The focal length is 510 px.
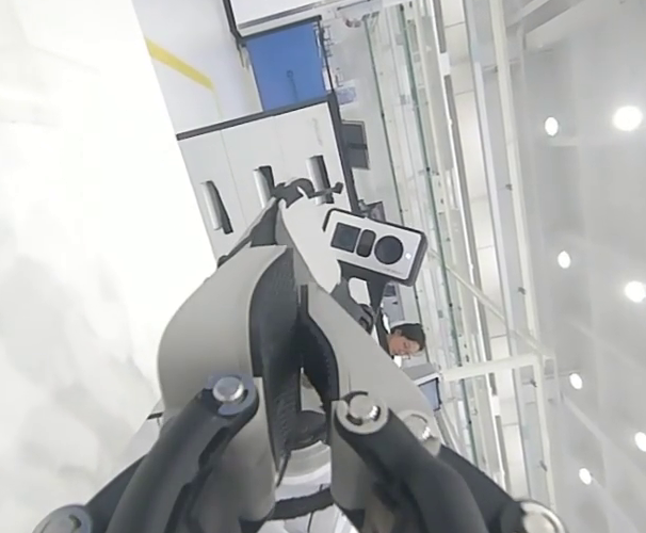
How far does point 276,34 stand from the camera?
4.533 metres

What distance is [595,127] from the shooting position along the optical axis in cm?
369.6

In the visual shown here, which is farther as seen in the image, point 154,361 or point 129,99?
point 129,99

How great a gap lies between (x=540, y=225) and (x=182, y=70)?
341.2 centimetres

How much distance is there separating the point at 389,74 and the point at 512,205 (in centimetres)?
176.7

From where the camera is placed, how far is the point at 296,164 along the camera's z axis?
1170 millimetres

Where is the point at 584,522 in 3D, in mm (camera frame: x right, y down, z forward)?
(2591, 2548, 4811)

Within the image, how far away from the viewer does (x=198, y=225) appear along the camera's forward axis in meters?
0.581

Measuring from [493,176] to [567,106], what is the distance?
0.948 metres

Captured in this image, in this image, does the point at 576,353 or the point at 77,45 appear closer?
the point at 77,45

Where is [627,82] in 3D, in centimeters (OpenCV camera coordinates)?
(201.6, -122.0, 334.5)

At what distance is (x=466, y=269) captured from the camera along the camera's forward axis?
17.349ft

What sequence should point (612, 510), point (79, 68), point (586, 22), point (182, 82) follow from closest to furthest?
1. point (79, 68)
2. point (182, 82)
3. point (586, 22)
4. point (612, 510)

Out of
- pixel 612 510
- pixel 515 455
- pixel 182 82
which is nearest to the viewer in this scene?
pixel 182 82

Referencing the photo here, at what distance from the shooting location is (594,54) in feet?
11.701

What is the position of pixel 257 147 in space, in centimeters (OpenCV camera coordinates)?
(-15.9, -28.4, 116.4)

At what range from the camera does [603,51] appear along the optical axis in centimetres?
347.7

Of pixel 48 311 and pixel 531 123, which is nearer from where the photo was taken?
pixel 48 311

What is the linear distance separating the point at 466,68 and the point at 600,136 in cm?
163.3

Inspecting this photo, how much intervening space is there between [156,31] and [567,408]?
473.5cm

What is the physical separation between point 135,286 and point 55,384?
132mm

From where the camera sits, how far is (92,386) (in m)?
0.300

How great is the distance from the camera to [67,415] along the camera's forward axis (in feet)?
0.888
